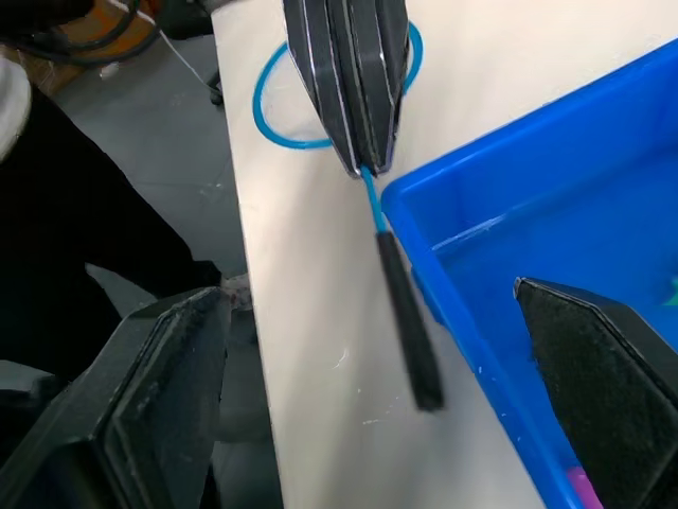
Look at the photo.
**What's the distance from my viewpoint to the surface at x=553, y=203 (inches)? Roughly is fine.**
About 9 in

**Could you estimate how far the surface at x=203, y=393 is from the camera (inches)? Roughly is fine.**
About 3 in

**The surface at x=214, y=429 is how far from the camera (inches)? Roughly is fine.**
About 3 in

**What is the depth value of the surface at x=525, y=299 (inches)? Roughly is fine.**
About 4 in

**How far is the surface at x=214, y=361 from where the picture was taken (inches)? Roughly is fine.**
About 3 in

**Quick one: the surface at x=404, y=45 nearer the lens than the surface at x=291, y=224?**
Yes

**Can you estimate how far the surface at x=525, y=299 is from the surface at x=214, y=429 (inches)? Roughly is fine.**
About 3 in

